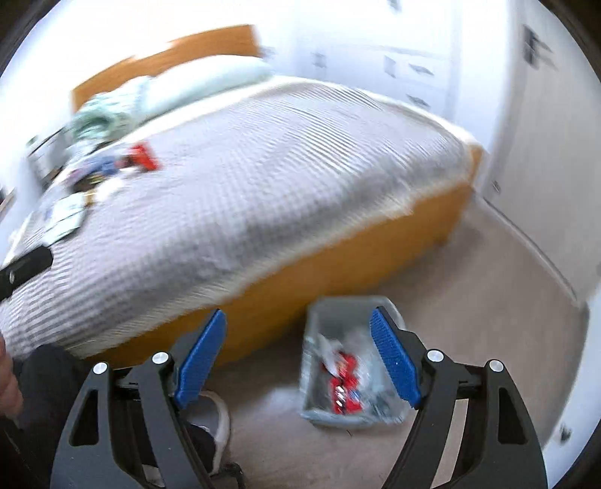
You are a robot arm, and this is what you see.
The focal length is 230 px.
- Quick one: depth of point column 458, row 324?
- 595 millimeters or so.
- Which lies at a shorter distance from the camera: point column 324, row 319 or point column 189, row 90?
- The nearer one is point column 324, row 319.
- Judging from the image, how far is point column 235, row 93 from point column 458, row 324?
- I'd say 1450 millimeters.
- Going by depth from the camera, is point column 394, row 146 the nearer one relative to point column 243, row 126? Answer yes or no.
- yes
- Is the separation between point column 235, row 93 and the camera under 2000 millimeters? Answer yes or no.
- yes
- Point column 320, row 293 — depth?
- Estimated at 521 millimeters.
